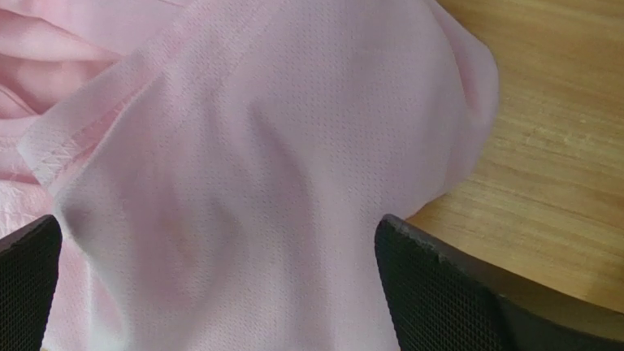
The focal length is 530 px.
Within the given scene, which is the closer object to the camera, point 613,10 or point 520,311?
point 520,311

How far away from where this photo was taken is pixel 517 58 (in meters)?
0.21

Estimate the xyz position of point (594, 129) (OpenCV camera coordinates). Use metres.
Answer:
(0.106, -0.018, 0.219)

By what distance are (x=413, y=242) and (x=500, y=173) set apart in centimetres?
11.1

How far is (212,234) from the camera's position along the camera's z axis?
6.37 inches

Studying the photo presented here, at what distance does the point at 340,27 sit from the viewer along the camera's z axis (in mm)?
159

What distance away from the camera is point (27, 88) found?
0.23 meters

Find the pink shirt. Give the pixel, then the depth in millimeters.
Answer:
(235, 175), 159 millimeters

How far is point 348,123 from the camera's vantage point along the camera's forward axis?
163 millimetres

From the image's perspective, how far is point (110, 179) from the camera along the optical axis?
143 mm

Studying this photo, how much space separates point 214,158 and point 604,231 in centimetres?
16.2

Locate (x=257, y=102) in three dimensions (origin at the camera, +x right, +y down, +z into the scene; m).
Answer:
(-0.017, -0.022, 0.156)

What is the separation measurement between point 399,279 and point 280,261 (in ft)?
0.15

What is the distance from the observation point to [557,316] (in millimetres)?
85

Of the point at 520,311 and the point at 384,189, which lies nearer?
the point at 520,311

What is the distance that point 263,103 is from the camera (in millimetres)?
157

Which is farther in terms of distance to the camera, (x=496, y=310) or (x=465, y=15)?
(x=465, y=15)

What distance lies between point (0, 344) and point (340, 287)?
10.7 cm
